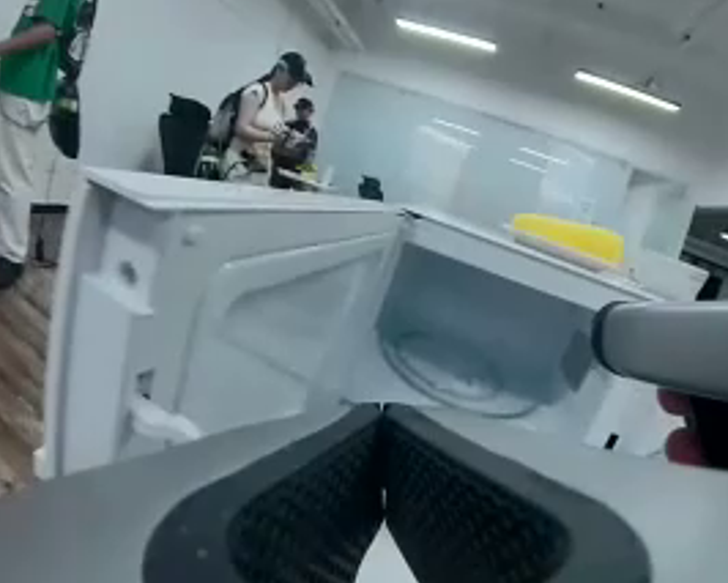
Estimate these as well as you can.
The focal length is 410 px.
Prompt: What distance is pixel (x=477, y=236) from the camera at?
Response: 1.4 ft.

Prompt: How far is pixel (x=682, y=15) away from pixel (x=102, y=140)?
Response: 18.5 ft.

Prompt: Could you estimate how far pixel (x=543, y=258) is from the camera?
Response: 1.4 ft.

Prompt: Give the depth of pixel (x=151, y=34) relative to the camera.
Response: 8.8 ft.

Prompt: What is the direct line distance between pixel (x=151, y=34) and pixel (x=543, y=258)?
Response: 11.6 ft.

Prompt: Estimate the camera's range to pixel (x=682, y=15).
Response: 9.8 ft.

